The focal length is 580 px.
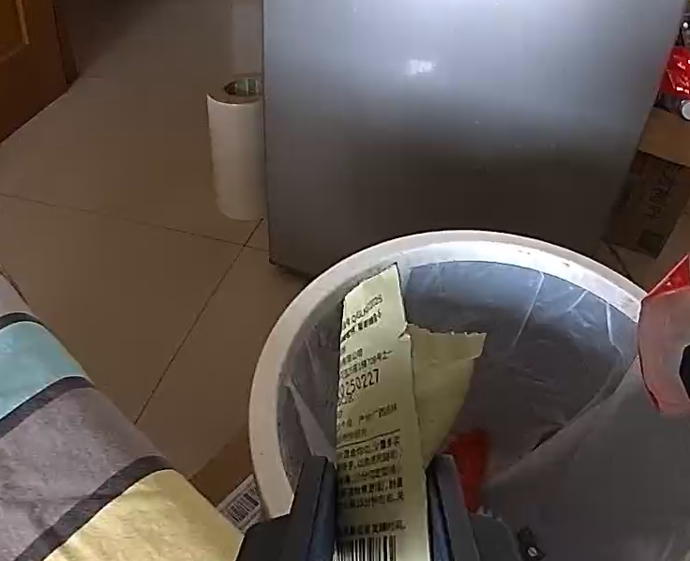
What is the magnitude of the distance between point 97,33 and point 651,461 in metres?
2.225

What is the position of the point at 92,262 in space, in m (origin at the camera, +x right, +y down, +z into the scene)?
(-0.469, -0.039, 0.998)

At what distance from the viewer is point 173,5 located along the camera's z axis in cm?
211.8

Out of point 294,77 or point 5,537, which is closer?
point 5,537

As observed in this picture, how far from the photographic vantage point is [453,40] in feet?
1.964

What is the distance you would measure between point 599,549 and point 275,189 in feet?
2.200

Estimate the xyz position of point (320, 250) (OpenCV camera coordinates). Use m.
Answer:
(-0.039, -0.047, 0.891)

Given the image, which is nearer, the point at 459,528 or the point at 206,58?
the point at 459,528

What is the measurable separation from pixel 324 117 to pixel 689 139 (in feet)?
2.074

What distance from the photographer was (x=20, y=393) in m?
0.199

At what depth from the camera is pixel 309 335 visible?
0.961 feet

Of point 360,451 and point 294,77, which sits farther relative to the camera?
point 294,77

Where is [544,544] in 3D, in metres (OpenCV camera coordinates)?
(0.135, 0.180, 0.348)

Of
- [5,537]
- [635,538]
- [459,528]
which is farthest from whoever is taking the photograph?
[635,538]

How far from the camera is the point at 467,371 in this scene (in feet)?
0.392

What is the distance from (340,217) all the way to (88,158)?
0.761 m

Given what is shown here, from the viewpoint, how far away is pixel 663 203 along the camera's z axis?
985 millimetres

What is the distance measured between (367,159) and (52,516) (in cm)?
64.2

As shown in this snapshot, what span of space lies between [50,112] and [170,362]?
1016 millimetres

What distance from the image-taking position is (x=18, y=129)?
136.1 centimetres

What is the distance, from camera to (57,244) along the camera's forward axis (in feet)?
3.387

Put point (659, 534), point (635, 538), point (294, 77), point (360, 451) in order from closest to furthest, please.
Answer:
point (360, 451) < point (659, 534) < point (635, 538) < point (294, 77)

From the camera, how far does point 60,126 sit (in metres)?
1.365
